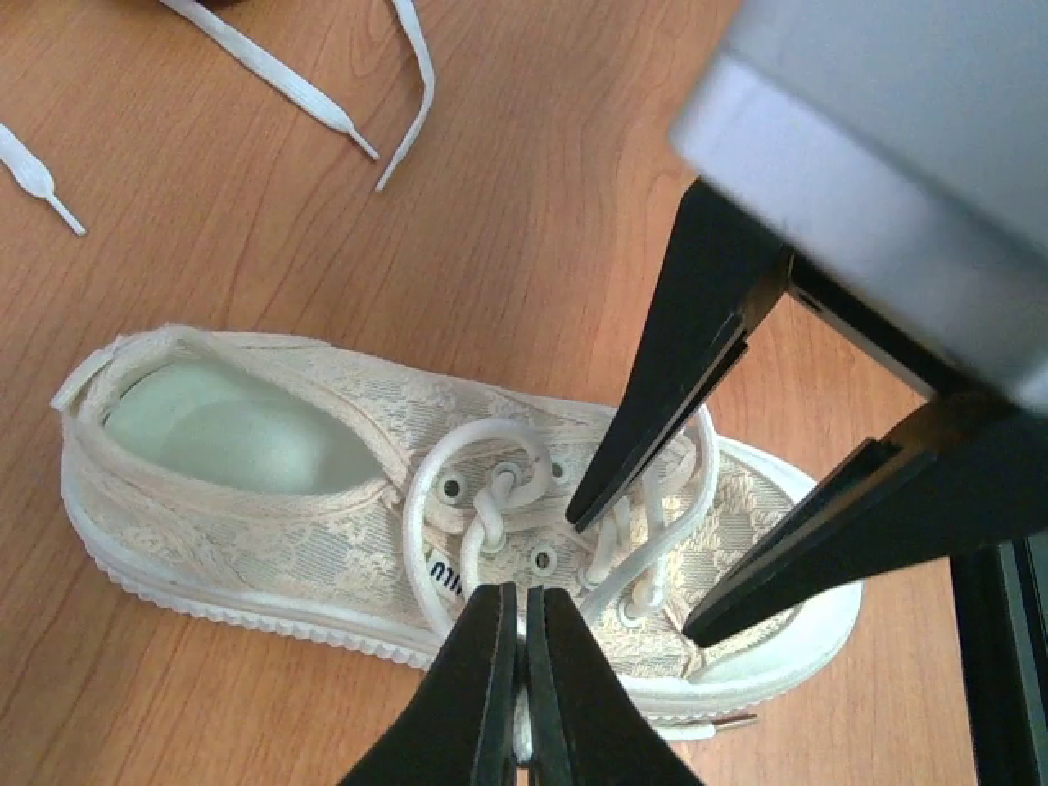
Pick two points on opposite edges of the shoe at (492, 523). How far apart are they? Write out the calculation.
Actual span ~ 22.5 cm
Edges: (60, 412), (856, 618)
Span in the image = sqrt((856 - 60)**2 + (618 - 412)**2) = 822 px
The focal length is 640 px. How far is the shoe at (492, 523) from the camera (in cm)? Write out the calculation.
Distance = focal length * actual span / span in the image = 640 * 22.5 / 822 = 17.5 cm
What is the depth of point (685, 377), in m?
0.121
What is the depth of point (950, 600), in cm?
27.4
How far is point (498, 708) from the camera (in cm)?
6.8
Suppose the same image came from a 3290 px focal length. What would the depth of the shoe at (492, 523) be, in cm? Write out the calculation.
Distance = focal length * actual span / span in the image = 3290 * 22.5 / 822 = 90.1 cm
